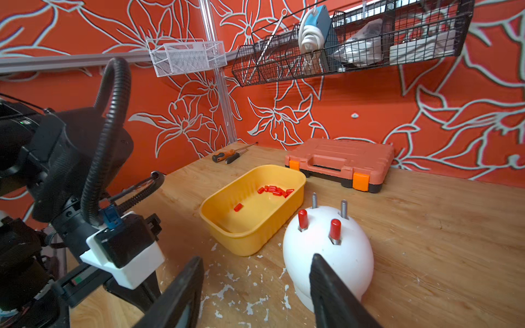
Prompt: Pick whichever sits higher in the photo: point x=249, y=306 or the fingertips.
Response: The fingertips are higher in the photo.

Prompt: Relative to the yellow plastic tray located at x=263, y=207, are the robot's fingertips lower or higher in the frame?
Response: The robot's fingertips are lower in the frame.

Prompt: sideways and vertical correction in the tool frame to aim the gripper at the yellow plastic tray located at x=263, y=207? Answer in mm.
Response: Move 14 millimeters to the right and 226 millimeters down.

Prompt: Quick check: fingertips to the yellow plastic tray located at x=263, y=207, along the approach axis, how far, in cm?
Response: 31.0 centimeters in the pointing direction.

